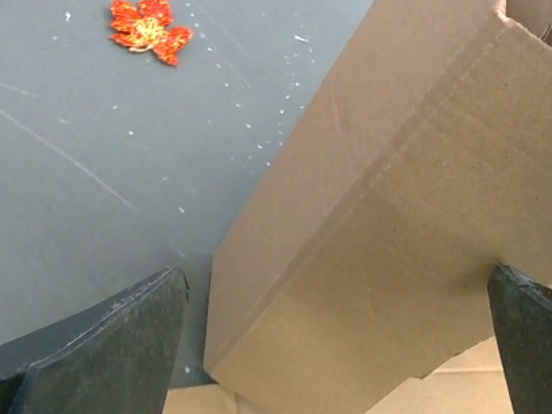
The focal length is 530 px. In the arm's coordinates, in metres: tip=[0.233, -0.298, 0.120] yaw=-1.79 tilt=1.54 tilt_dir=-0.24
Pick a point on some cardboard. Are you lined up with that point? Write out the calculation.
Cardboard: at (452, 150)
Going straight down, the gripper lands at: (259, 345)
Offset right in the picture ≈ 0.005 m
Offset up in the picture ≈ 0.013 m
Picture right, in the arm's axes = (cos(yaw), sin(yaw)) = (cos(-1.79), sin(-1.79)) = (-0.217, -0.976)
Picture up, in the arm's axes = (-sin(yaw), cos(yaw)) = (0.976, -0.217)
Move = offset right × picture right + offset up × picture up = 0.005 × (-0.217, -0.976) + 0.013 × (0.976, -0.217) = (0.012, -0.008) m
New position = tip + move = (0.233, -0.298) + (0.012, -0.008) = (0.245, -0.306) m
Length of the move = √(0.012² + (-0.008)²) = 0.014 m
Lined up (within 0.02 m)? 0.014 < 0.02, so yes
